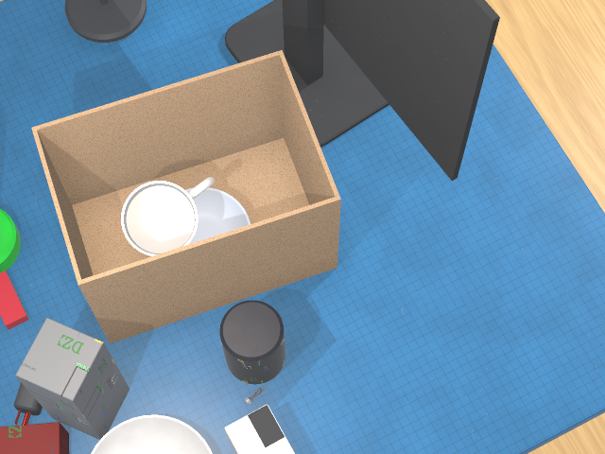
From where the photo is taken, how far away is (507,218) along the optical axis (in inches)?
61.71

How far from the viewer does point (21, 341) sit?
1.511 metres

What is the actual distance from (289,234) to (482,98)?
1.317 feet

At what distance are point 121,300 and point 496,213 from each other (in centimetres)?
50.3

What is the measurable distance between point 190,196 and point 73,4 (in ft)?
1.298

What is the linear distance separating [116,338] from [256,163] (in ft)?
0.966

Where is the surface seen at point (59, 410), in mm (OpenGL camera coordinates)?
(-276, -208, -1382)

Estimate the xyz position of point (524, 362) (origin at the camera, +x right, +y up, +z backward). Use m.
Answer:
(0.273, -0.167, -1.496)

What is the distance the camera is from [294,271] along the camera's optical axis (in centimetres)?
150.2

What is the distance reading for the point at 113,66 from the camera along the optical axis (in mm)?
1656

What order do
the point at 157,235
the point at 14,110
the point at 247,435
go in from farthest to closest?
1. the point at 14,110
2. the point at 157,235
3. the point at 247,435

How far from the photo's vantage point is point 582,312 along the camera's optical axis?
4.984 ft

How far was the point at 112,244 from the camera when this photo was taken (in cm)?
155.5

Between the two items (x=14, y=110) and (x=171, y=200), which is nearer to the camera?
(x=171, y=200)

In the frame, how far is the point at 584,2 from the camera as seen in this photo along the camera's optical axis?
2.412 meters

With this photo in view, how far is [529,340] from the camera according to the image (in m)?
1.506

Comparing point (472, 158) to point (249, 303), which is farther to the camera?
point (472, 158)
